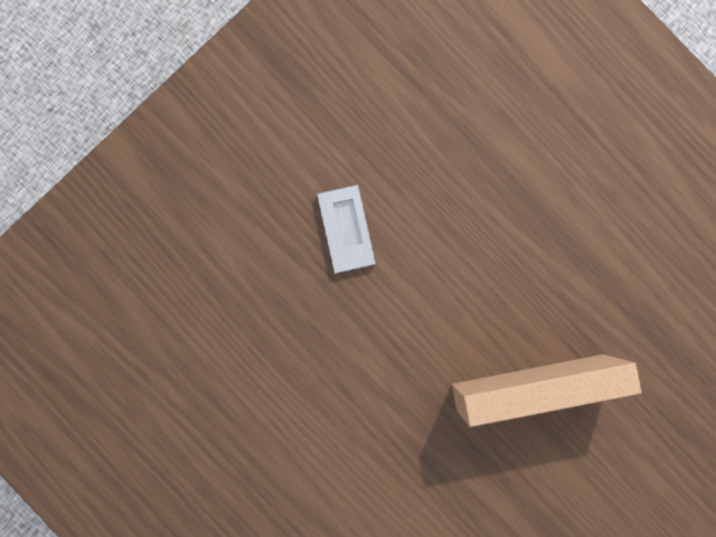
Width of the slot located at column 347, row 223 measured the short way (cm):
2
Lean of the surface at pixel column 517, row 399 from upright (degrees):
90
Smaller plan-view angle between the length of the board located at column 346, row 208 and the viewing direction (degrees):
12
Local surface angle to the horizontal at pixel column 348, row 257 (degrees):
0
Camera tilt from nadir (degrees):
1
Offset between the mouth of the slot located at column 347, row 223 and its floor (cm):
1
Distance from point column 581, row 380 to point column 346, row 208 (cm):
27
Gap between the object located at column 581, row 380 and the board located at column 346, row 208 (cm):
14
